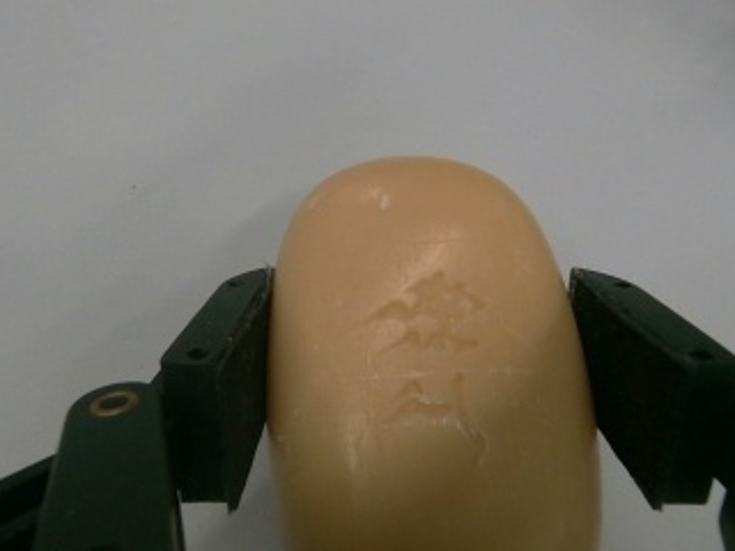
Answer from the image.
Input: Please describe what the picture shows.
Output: A smooth, rounded, peach-coloured object resembling a bar of soap, with an embossed design on its face, is positioned between two dark gripper fingers against a plain pale surface.
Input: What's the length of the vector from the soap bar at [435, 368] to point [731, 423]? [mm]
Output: 40mm
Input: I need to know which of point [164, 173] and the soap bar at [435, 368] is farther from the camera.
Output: Point [164, 173]
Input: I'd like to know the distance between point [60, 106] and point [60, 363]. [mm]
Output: 81mm
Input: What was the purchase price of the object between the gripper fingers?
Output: The photo cannot show its price.
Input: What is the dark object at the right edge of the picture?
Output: A gripper finger.
